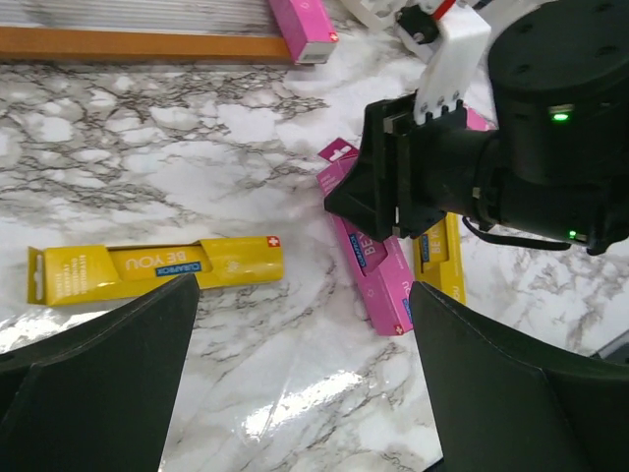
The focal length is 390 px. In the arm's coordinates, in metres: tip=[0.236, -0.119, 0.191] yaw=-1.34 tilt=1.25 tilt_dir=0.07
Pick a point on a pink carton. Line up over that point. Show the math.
Pink carton: pixel (305, 22)
Where the gripper would land: (207, 332)
Error right in the picture ≈ 0.050 m
Error up in the picture ≈ 0.280 m
Picture right, in the arm's axes = (cos(yaw), sin(yaw)) = (cos(-1.34), sin(-1.34)) = (0.229, -0.973)
Picture up, in the arm's axes = (-sin(yaw), cos(yaw)) = (0.973, 0.229)
Move = error right · picture right + error up · picture up = 0.050 · (0.229, -0.973) + 0.280 · (0.973, 0.229) = (0.284, 0.015) m
Goal = tip + move = (0.236, -0.119) + (0.284, 0.015) = (0.520, -0.104) m
Distance to move = √(0.284² + 0.015²) = 0.284 m
Already lined up (within 0.02 m)? 0.284 ≥ 0.02, so no
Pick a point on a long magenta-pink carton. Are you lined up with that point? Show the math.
Long magenta-pink carton: pixel (380, 270)
Where the gripper would land: (207, 332)
Error right in the picture ≈ 0.129 m
Error up in the picture ≈ 0.052 m
Picture right, in the arm's axes = (cos(yaw), sin(yaw)) = (cos(-1.34), sin(-1.34)) = (0.229, -0.973)
Picture up, in the arm's axes = (-sin(yaw), cos(yaw)) = (0.973, 0.229)
Move = error right · picture right + error up · picture up = 0.129 · (0.229, -0.973) + 0.052 · (0.973, 0.229) = (0.080, -0.114) m
Goal = tip + move = (0.236, -0.119) + (0.080, -0.114) = (0.316, -0.233) m
Distance to move = √(0.080² + (-0.114)²) = 0.139 m
Lined up (within 0.02 m)? 0.139 ≥ 0.02, so no
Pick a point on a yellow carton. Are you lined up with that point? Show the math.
Yellow carton: pixel (80, 274)
Where the gripper would land: (207, 332)
Error right in the picture ≈ -0.089 m
Error up in the picture ≈ 0.027 m
Picture right, in the arm's axes = (cos(yaw), sin(yaw)) = (cos(-1.34), sin(-1.34)) = (0.229, -0.973)
Picture up, in the arm's axes = (-sin(yaw), cos(yaw)) = (0.973, 0.229)
Move = error right · picture right + error up · picture up = -0.089 · (0.229, -0.973) + 0.027 · (0.973, 0.229) = (0.006, 0.093) m
Goal = tip + move = (0.236, -0.119) + (0.006, 0.093) = (0.242, -0.026) m
Distance to move = √(0.006² + 0.093²) = 0.093 m
Lined up (within 0.02 m)? 0.093 ≥ 0.02, so no
